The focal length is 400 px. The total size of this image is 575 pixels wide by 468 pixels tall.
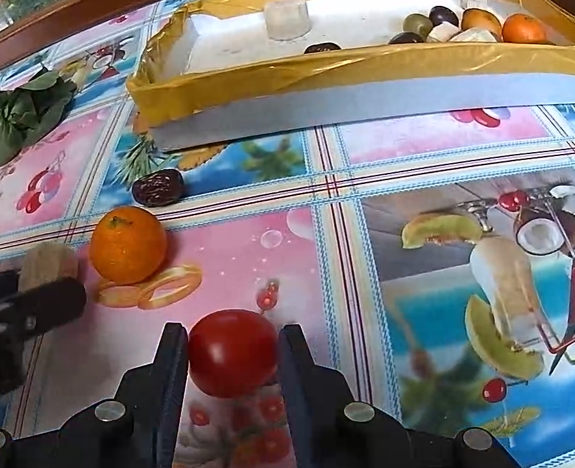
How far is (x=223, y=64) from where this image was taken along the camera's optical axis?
0.29 metres

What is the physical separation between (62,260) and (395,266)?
0.481ft

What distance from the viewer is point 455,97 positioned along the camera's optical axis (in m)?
0.20

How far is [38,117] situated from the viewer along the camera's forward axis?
29.9 centimetres

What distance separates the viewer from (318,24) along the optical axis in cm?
30.4

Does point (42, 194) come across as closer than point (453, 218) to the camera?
No

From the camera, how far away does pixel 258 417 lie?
0.13 metres

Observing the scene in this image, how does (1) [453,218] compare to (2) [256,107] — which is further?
(2) [256,107]

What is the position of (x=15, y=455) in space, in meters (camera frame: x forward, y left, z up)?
(0.056, 0.052, -0.045)

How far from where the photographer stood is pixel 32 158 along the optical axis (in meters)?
0.27

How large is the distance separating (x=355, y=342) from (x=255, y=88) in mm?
128

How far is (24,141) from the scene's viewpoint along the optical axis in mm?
289

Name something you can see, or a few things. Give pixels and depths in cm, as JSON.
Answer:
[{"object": "desk", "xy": [364, 251], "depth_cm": 16.3}]

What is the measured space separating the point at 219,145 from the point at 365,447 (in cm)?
19.2

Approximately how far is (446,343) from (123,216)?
138mm

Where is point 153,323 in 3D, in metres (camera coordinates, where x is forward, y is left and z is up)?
(0.157, 0.055, -0.038)

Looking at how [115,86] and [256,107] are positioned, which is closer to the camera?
[256,107]

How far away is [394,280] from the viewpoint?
0.15m
